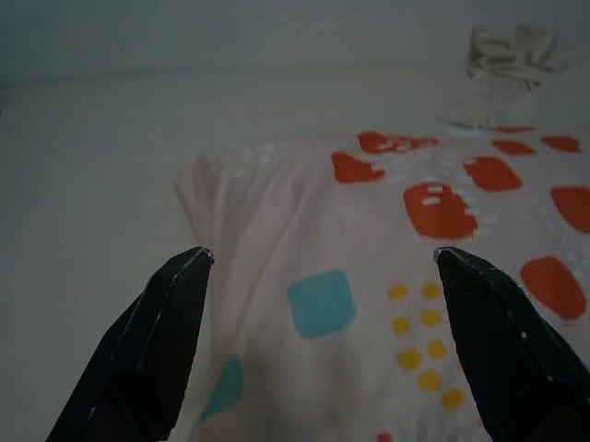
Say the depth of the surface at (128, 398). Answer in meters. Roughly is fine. Depth: 0.07 meters.
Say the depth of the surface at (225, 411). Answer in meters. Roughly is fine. Depth: 0.25 meters.
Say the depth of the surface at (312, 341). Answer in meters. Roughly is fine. Depth: 0.28 meters.
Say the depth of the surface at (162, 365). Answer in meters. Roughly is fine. Depth: 0.07 meters.
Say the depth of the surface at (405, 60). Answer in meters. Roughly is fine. Depth: 0.86 meters.
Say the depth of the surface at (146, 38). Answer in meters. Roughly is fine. Depth: 0.83 meters.
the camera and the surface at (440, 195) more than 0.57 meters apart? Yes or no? No
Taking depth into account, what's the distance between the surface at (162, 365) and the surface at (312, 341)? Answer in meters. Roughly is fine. Roughly 0.21 meters.
